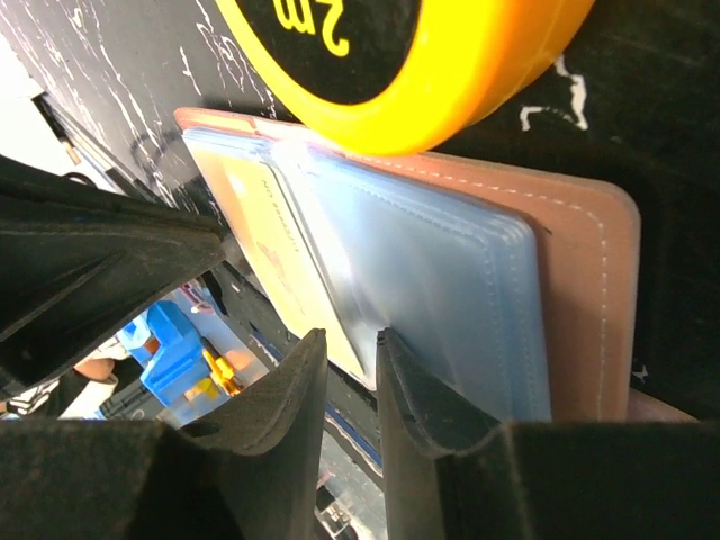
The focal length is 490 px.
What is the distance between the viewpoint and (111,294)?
0.555ft

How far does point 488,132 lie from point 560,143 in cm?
1.2

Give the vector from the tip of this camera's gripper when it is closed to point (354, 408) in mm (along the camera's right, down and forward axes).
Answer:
(0, 55, 114)

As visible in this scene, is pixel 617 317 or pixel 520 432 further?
pixel 617 317

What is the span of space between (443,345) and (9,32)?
0.540 meters

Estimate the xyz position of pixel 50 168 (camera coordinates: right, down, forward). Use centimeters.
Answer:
(-41.1, -13.5, 63.8)

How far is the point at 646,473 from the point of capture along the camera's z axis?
0.103 ft

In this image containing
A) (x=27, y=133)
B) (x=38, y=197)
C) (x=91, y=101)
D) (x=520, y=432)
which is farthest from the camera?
(x=27, y=133)

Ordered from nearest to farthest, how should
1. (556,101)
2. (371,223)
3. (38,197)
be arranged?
(556,101), (371,223), (38,197)

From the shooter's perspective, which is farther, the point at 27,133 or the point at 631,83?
the point at 27,133

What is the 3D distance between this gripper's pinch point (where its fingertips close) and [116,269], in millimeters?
84

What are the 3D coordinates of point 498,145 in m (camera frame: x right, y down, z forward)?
(0.021, -0.019, 0.075)

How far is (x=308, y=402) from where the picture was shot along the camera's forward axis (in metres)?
0.108

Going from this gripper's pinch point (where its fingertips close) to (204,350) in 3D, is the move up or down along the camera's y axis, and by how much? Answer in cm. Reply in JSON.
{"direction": "down", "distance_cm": 10.9}

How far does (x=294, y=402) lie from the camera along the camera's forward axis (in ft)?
0.300

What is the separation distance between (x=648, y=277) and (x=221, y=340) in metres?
0.585

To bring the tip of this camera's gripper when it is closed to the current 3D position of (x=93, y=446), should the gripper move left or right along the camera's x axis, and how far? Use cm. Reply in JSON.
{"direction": "left", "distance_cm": 1.6}

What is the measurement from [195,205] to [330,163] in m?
0.177

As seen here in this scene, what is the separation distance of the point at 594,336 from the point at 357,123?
2.00 inches

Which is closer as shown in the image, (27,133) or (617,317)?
(617,317)

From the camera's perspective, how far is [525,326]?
8.5 centimetres

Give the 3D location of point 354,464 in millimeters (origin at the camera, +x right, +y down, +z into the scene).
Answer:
(-4, 139, 347)

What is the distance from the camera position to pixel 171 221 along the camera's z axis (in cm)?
17.2

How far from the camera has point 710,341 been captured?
67 millimetres

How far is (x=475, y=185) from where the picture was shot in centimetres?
8.1

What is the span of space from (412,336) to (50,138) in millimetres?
675

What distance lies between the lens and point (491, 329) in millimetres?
93
